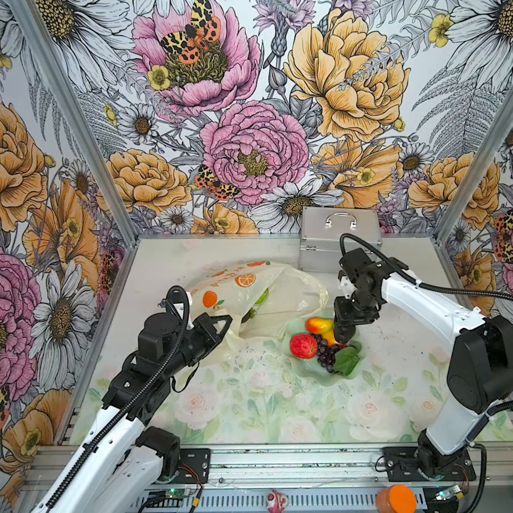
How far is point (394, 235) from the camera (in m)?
1.302
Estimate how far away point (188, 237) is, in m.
1.276
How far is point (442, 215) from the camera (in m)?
1.229
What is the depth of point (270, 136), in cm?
99.0
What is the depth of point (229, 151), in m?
1.022
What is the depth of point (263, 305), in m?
1.026
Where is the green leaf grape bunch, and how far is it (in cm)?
(341, 360), 83.9 cm
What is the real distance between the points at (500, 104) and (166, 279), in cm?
114.6
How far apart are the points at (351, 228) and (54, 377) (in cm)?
94.4
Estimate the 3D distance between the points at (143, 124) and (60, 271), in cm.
47.6
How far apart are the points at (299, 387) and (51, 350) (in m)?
0.646
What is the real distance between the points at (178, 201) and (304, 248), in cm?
48.8
